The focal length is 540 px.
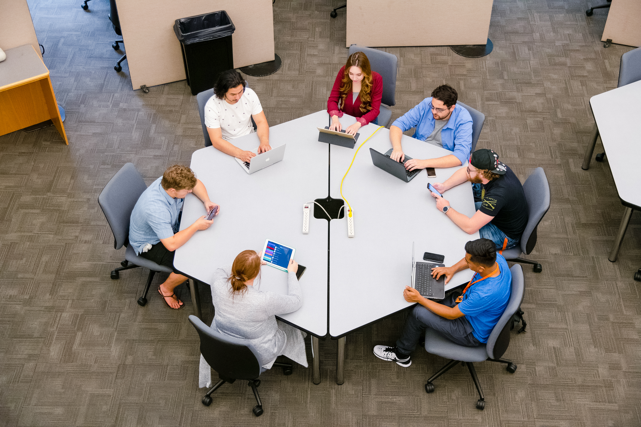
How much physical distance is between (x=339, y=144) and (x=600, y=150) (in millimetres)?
2702

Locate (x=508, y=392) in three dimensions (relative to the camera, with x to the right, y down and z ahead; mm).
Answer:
(1236, 1182, 3520)

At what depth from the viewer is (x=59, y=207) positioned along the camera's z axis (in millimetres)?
4520

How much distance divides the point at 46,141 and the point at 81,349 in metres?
2.33

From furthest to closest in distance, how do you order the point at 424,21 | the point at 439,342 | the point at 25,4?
the point at 424,21
the point at 25,4
the point at 439,342

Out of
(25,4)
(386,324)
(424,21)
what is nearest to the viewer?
(386,324)

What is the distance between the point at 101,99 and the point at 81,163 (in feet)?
3.09

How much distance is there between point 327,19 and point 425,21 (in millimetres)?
1251

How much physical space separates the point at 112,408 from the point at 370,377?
1.68 m

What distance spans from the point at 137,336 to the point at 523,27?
547cm

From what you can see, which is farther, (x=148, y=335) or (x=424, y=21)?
(x=424, y=21)

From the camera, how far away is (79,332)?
3.76 metres

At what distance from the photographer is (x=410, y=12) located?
5.82m

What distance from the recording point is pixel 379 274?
319cm

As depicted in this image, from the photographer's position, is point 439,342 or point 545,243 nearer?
point 439,342

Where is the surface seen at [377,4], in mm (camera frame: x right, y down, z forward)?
(607, -2235, 5719)

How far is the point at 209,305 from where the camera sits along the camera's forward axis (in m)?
3.91

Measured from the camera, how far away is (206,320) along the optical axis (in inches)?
152

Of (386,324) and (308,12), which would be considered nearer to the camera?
(386,324)

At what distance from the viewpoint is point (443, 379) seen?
358 centimetres

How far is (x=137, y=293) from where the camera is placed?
3996 millimetres

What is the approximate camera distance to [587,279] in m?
4.10

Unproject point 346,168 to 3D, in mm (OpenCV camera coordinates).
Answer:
(188, -321, 3812)
